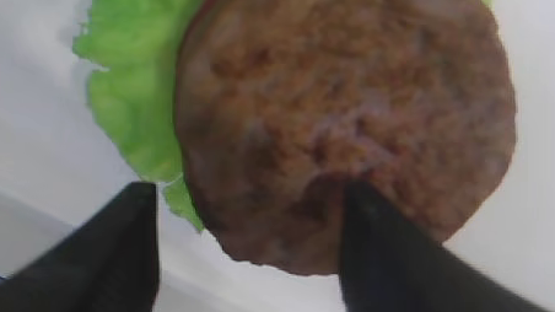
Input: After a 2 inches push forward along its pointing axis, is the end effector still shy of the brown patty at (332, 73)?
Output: No.
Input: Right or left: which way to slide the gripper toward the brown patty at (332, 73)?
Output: right
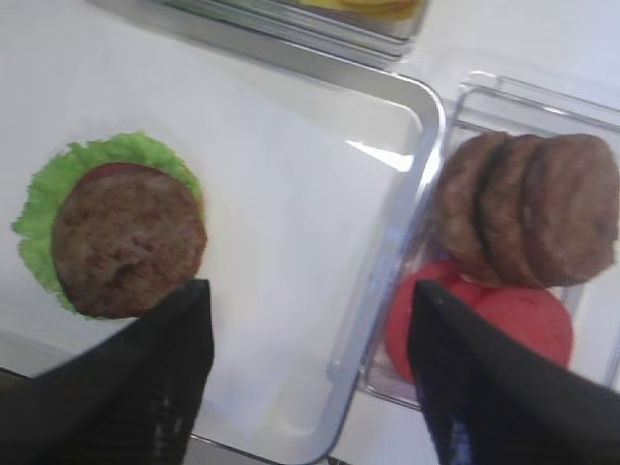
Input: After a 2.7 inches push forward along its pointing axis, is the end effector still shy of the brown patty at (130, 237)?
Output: Yes.
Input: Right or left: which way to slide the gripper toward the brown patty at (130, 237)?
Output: left
